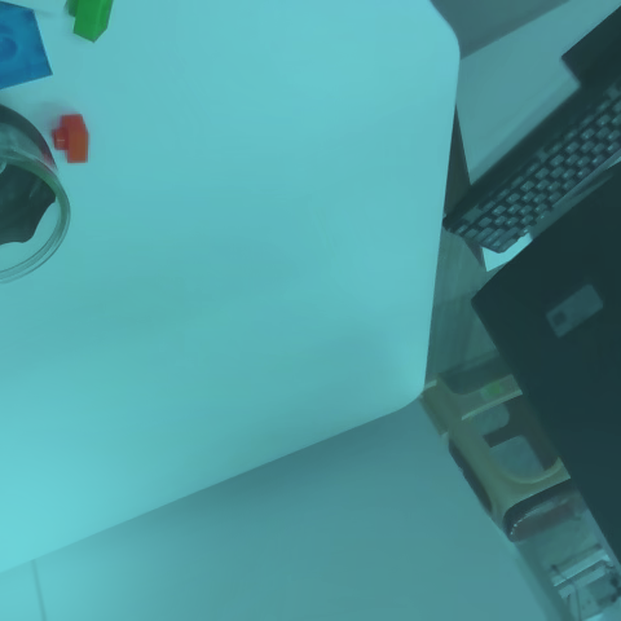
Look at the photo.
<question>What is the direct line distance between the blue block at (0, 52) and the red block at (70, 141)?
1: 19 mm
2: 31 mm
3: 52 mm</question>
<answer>3</answer>
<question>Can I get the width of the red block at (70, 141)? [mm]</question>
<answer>16 mm</answer>
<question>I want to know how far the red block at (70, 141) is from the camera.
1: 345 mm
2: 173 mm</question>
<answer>1</answer>
